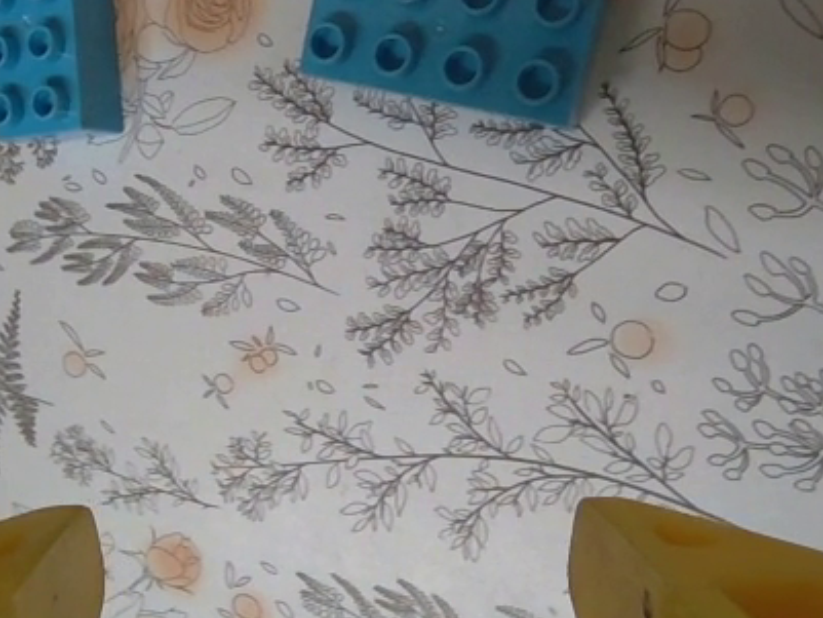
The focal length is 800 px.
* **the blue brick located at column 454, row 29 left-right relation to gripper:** Right.
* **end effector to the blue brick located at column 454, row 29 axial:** 107 millimetres.
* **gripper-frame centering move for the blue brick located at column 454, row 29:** Right: 27 millimetres / up: 38 millimetres.
